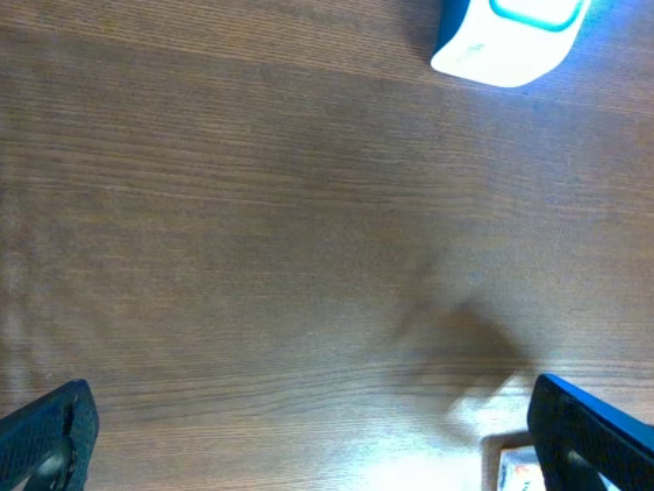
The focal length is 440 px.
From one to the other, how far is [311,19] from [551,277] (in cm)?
31.0

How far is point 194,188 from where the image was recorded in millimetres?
326

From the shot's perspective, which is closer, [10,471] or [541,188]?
[10,471]

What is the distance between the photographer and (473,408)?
0.41 m

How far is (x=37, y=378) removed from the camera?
311 millimetres

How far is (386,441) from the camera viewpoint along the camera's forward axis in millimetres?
389

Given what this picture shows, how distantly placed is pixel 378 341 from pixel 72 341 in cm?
23.6

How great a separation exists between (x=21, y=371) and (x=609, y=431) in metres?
0.36

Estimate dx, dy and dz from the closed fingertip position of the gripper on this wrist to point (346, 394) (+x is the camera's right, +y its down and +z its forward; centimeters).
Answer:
(2.0, 9.2, 27.9)

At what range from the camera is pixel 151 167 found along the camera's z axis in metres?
0.32

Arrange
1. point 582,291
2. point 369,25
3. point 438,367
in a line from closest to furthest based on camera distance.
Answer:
point 369,25 < point 438,367 < point 582,291

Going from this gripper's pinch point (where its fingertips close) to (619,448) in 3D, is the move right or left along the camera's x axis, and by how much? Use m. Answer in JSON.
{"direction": "right", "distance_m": 0.049}

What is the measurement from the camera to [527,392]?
42.3 centimetres

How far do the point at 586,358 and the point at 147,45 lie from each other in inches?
18.71

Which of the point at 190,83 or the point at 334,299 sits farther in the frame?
the point at 334,299

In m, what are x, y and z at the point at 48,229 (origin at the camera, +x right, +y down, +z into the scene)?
(-0.196, -0.011, 0.304)

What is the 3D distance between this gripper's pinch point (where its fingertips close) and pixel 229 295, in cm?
25.6

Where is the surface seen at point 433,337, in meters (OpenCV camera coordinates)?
(0.094, 0.081, 0.390)

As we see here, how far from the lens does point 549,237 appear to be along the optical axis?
1.349ft

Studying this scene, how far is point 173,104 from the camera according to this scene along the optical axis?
12.45 inches

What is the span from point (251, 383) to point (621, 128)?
410 millimetres

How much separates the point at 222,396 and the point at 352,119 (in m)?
0.24

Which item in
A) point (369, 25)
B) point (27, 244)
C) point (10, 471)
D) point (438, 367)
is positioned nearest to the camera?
point (10, 471)

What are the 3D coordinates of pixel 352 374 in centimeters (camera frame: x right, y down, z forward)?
(2.1, 10.9, 37.4)

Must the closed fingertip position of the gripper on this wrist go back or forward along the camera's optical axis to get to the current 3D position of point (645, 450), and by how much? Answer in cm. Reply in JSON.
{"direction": "back", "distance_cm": 2.8}

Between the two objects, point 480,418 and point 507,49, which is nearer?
point 507,49

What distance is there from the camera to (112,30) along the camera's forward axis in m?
0.30
